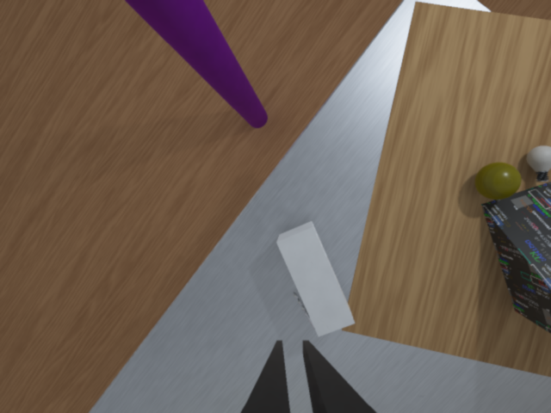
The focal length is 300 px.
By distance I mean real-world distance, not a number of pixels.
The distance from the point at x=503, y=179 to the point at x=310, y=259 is 225 mm.
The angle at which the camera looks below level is 82 deg.
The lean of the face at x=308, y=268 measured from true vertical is 90 deg.
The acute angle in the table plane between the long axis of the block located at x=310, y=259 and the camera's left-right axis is 66 deg.
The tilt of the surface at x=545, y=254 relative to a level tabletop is 43 deg.
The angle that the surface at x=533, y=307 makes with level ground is 90 deg.
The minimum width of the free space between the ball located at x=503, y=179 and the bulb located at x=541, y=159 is 23 mm.
